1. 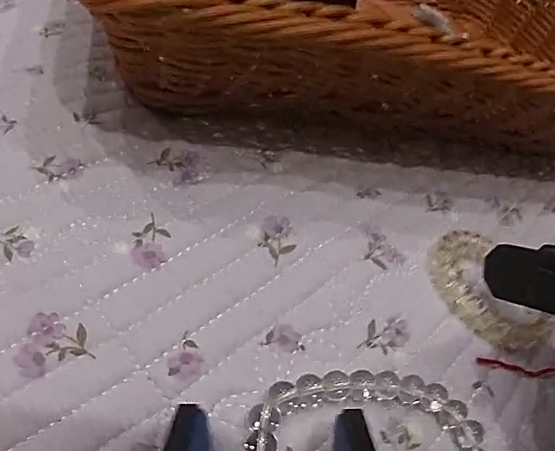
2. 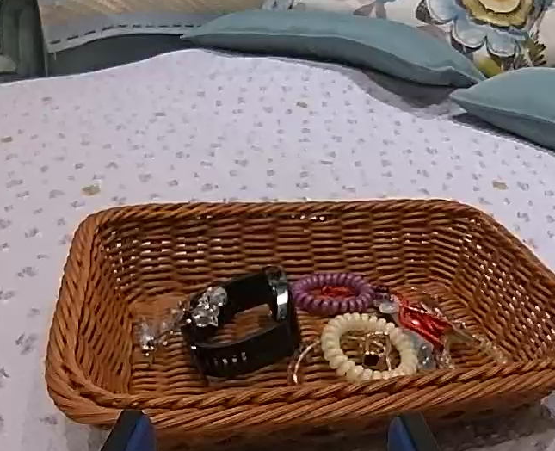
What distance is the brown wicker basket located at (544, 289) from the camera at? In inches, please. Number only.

11.9

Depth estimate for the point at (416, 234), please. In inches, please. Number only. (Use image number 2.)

15.3

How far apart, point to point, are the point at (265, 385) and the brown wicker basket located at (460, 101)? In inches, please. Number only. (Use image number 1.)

5.6

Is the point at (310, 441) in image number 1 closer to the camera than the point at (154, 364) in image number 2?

yes

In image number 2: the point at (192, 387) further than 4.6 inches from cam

yes

